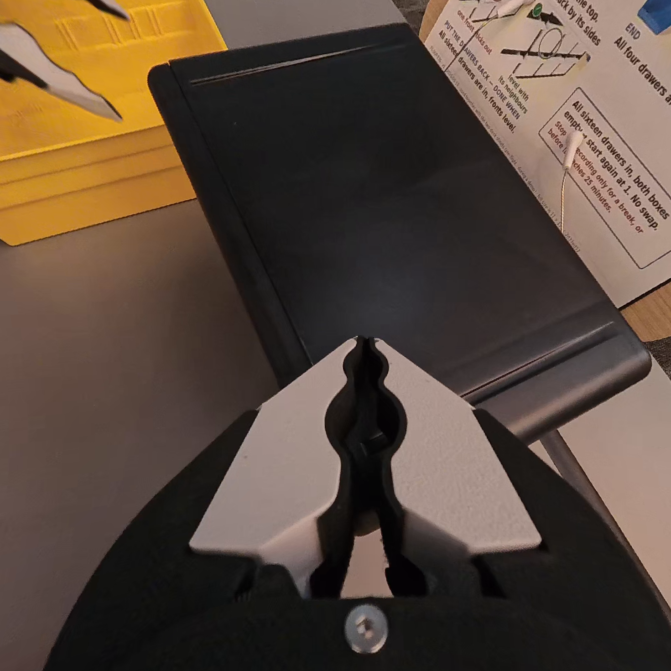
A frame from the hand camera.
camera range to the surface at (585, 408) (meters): 0.151
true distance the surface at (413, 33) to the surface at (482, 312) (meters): 0.194
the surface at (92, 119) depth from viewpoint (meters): 0.511
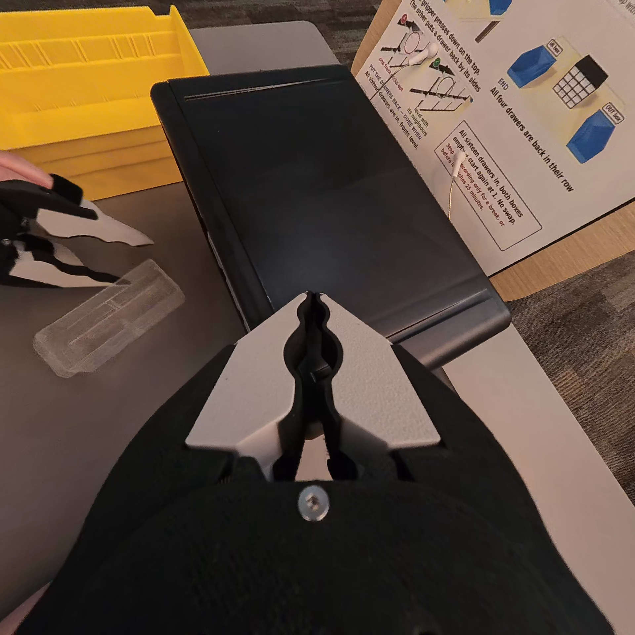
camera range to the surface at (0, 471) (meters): 0.273
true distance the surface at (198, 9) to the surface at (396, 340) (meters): 2.567
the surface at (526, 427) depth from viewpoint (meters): 0.385
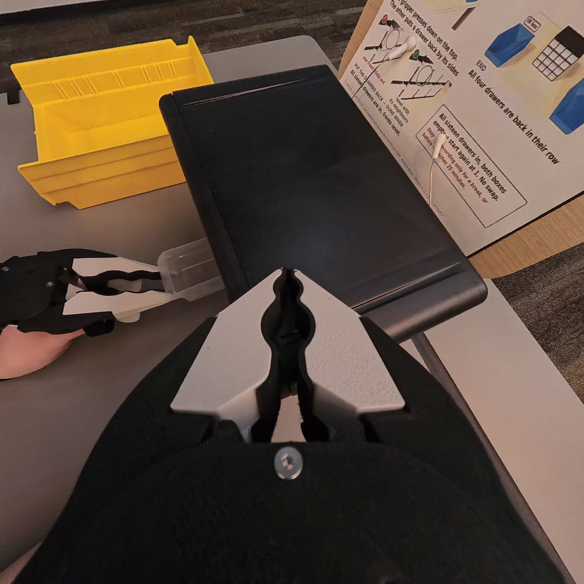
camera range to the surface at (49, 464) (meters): 0.292
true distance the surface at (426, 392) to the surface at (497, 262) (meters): 0.236
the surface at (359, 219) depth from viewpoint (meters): 0.175
